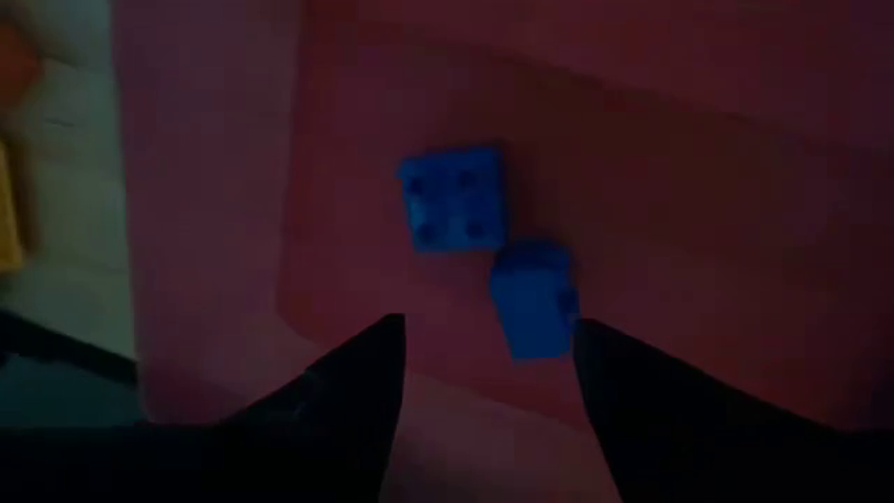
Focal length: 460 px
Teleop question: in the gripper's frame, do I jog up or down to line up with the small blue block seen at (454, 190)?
Up
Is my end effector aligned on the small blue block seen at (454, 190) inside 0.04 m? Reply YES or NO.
YES
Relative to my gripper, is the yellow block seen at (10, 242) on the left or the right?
Left
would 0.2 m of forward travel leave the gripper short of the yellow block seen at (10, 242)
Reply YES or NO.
NO
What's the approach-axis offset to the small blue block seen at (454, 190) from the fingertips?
5.0 cm
